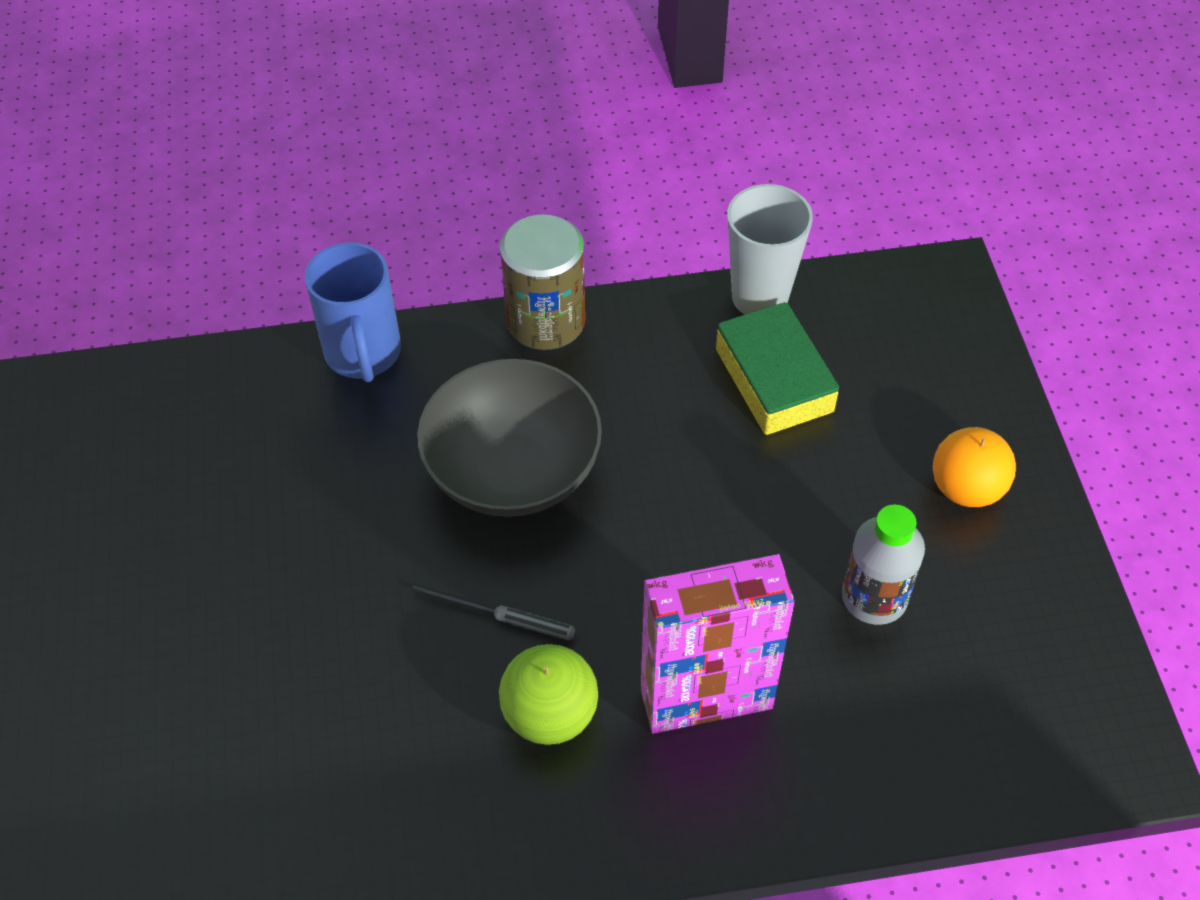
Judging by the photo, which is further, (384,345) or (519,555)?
(384,345)

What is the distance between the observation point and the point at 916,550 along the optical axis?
1.183m

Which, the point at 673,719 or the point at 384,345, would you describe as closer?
the point at 673,719

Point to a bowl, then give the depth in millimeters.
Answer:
(509, 437), 1352 millimeters

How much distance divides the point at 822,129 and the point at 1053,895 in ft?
4.244

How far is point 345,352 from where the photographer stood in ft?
4.480

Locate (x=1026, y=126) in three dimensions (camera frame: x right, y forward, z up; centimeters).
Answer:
(70.7, 252.3, 53.6)

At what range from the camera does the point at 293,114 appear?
100.44 inches

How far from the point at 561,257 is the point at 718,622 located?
412mm

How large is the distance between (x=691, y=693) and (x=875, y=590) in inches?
6.89

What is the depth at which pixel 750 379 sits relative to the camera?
1.346m

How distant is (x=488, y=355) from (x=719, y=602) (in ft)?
1.449

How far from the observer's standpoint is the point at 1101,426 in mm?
2177

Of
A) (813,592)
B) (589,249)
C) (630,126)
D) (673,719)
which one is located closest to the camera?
(673,719)

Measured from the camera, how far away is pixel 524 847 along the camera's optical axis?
3.752 feet

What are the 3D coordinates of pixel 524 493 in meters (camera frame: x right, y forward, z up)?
(-0.065, 1.318, -0.038)

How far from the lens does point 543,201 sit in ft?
7.986

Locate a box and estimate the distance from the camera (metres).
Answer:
[714,642], 1.087 metres

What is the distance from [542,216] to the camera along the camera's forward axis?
1.359 meters
